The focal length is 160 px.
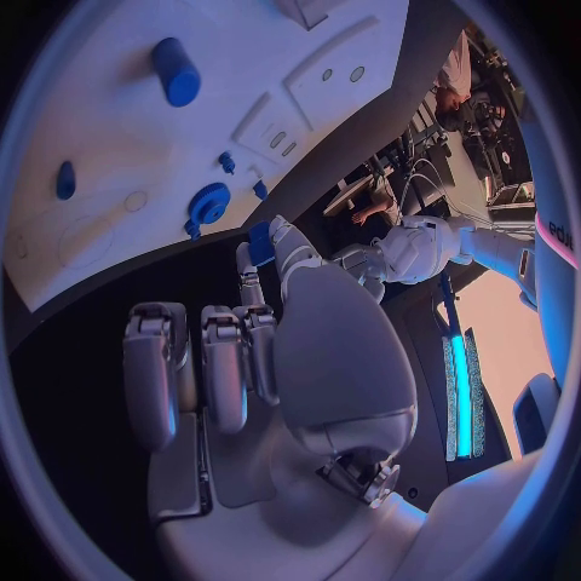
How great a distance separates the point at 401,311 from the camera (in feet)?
7.32

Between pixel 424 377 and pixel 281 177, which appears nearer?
pixel 281 177

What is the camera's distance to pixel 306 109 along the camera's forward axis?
142 mm

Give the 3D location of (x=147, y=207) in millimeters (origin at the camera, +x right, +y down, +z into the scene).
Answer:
(-143, -68, 123)

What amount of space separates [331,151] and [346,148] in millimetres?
63

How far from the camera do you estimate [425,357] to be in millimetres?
1338

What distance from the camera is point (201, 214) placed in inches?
7.51

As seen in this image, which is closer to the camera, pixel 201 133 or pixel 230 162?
pixel 201 133

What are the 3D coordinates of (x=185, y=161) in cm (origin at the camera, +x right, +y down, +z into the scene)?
(-9.5, -9.8, 11.9)

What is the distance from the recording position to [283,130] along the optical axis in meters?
0.16

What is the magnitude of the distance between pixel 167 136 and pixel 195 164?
48 millimetres

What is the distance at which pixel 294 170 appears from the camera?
0.30 m

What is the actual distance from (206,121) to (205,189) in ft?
0.26

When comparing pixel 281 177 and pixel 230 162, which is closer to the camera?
pixel 230 162

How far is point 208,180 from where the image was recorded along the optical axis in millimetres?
166

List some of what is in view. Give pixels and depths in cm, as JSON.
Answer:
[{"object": "wheel", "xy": [208, 202], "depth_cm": 18.3}]

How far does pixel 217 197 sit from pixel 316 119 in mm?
155

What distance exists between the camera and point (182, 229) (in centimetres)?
20.6
